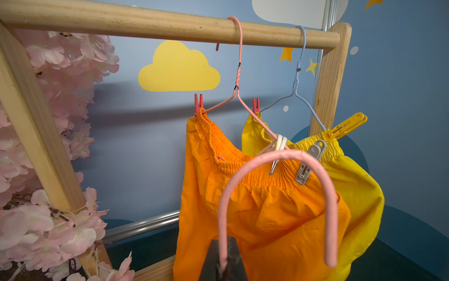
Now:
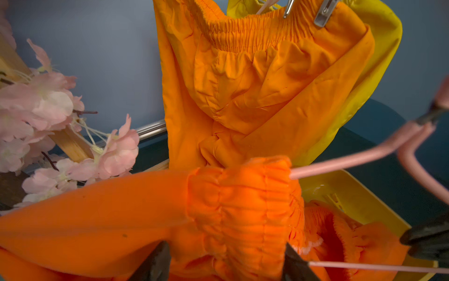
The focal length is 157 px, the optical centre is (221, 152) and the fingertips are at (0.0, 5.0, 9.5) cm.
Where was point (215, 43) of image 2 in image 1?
[222, 172]
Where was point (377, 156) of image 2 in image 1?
out of view
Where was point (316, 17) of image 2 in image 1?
[297, 177]
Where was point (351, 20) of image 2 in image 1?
[324, 187]
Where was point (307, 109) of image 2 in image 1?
[302, 249]
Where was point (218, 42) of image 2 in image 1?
[224, 172]
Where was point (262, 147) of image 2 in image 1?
[267, 269]
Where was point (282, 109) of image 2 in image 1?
[280, 239]
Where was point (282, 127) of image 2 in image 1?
[283, 257]
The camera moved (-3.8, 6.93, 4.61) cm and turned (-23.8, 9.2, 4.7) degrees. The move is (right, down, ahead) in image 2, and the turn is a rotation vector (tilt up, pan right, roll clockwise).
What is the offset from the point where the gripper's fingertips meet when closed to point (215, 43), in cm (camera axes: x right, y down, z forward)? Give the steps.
In image 1: (222, 172)
Lens distortion: small, but non-square pixels can throw off triangulation
Estimated depth ≈ 24.4 cm
Right of the camera ≈ -1.0 cm
Down from the camera ≈ -15.9 cm
Offset = (right, down, depth) − fingertips = (-1.0, -15.9, 24.4) − (0.0, 5.0, 9.5) = (-1.0, -20.9, 14.9) cm
Between the fingers? no
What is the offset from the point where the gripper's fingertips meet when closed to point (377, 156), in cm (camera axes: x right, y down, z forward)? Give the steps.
In image 1: out of view, so can't triangulate
Estimated depth ≈ 8.7 cm
Right of the camera = (x − centre x) × depth / focal length = (377 − 221) × 8.7 / 157 = 8.6 cm
Down from the camera = (y − centre y) × depth / focal length = (156 − 152) × 8.7 / 157 = 0.2 cm
Offset = (right, down, depth) − fingertips = (8.6, 0.2, 8.7) − (0.0, 5.0, 9.5) = (8.6, -4.8, -0.8) cm
Between the fingers? no
